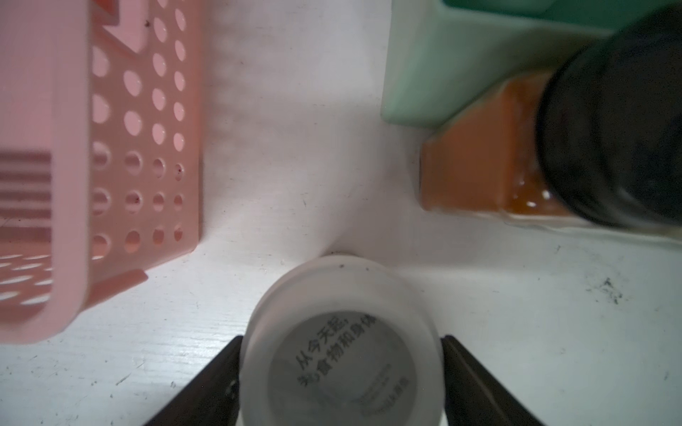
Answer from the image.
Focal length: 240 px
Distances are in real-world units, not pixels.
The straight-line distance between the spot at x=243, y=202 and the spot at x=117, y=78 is 3.2 in.
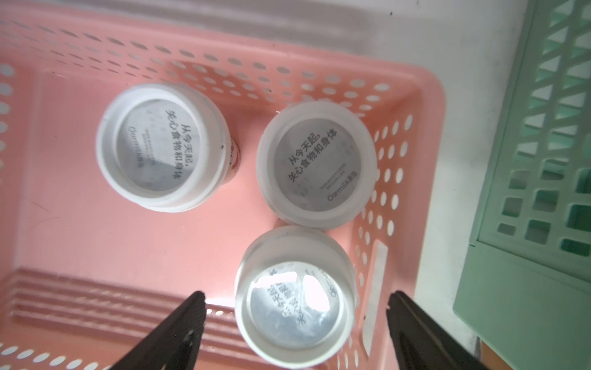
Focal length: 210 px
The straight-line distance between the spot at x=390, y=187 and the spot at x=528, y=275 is 4.5 in.
